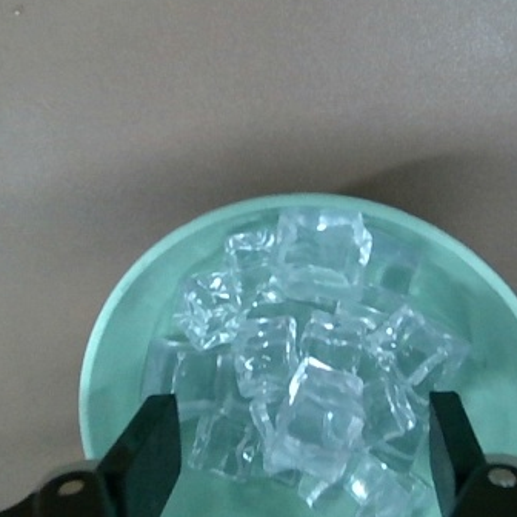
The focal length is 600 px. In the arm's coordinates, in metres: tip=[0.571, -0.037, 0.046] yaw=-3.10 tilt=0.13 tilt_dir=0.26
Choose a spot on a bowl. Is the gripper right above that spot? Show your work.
Bowl: at (133, 314)
Going straight down, the gripper lands at: (316, 380)
Offset right in the image ≈ -0.051 m
Offset up in the image ≈ 0.026 m
Image right, in the arm's axes = (cos(yaw), sin(yaw)) = (cos(-3.10), sin(-3.10)) = (-0.999, -0.042)
Image up, in the arm's axes = (-sin(yaw), cos(yaw)) = (0.042, -0.999)
Move = offset right * image right + offset up * image up = -0.051 * (-0.999, -0.042) + 0.026 * (0.042, -0.999) = (0.052, -0.024) m
Target = tip + move = (0.571, -0.037) + (0.052, -0.024) = (0.623, -0.061) m
Length of the move = sqrt(0.052^2 + (-0.024)^2) = 0.057 m
Lined up (within 0.02 m)? 0.057 >= 0.02, so no
